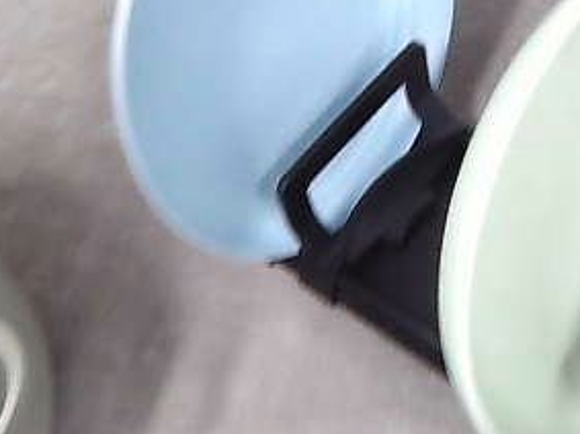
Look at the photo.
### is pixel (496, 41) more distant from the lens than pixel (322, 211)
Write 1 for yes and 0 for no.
1

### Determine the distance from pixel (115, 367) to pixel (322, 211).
13.5cm

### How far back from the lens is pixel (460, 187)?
30.5cm

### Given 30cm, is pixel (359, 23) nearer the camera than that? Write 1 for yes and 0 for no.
0

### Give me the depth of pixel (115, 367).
47.6cm

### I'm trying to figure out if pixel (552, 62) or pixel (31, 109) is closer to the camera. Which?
pixel (552, 62)

